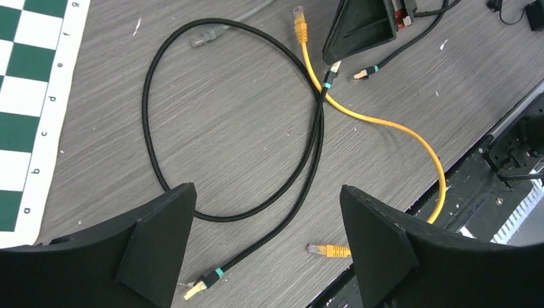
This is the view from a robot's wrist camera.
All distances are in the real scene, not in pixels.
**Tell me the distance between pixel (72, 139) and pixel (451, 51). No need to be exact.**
roughly 54 cm

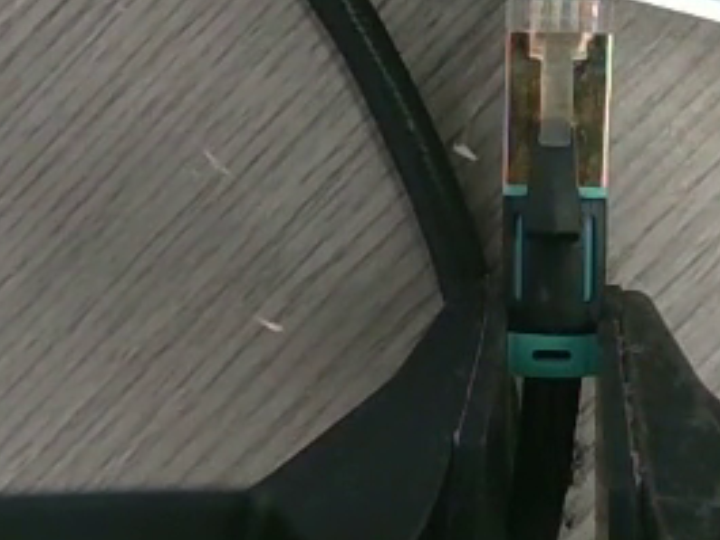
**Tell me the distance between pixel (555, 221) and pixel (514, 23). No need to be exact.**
roughly 2 cm

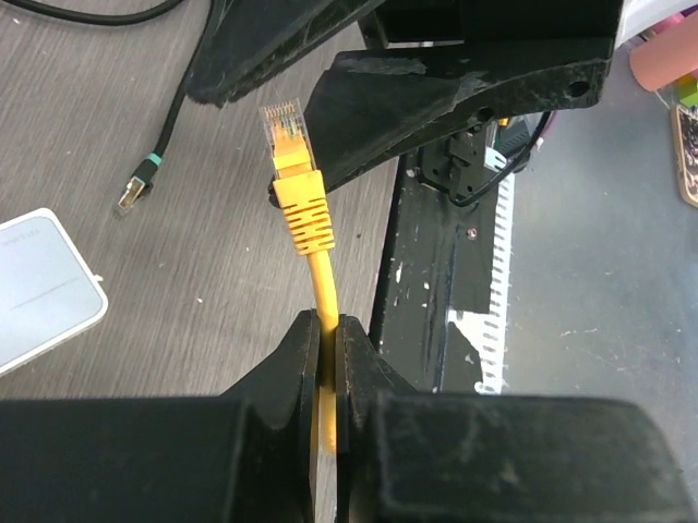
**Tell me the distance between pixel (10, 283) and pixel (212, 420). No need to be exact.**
roughly 26 cm

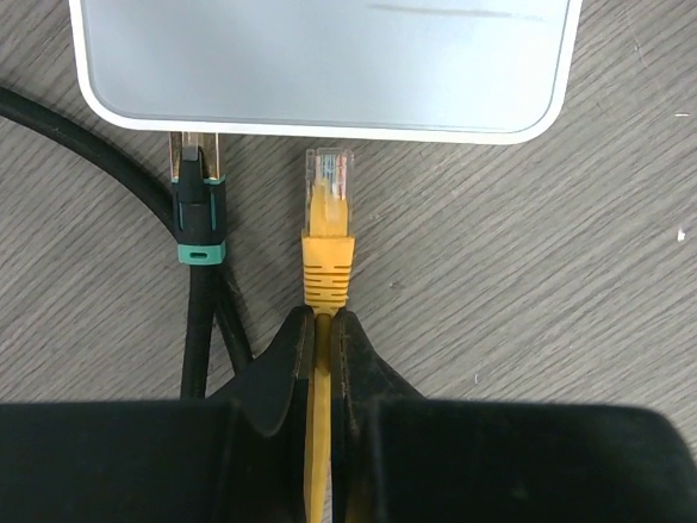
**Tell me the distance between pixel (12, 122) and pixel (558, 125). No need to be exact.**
roughly 14 cm

